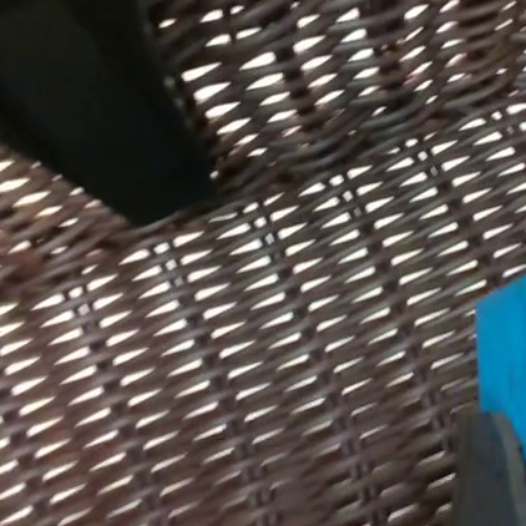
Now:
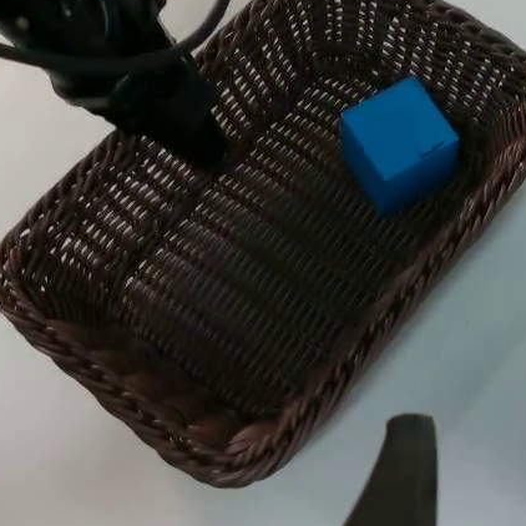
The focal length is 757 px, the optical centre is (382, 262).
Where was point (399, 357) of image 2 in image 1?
out of view
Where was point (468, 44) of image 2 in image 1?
out of view
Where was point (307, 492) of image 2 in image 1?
out of view
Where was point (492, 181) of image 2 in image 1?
out of view
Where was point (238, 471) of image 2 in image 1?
out of view
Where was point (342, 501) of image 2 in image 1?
out of view
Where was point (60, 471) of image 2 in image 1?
out of view
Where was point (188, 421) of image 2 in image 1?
out of view
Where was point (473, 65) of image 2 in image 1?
out of view
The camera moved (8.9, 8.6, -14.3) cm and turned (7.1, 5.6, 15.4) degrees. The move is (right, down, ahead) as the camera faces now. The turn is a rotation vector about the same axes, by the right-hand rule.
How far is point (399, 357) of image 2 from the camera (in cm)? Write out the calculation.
In image 1: out of view, so can't triangulate
Depth by eye ≈ 44.1 cm
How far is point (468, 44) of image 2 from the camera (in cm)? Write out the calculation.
In image 1: out of view, so can't triangulate
Depth by eye ≈ 45.9 cm
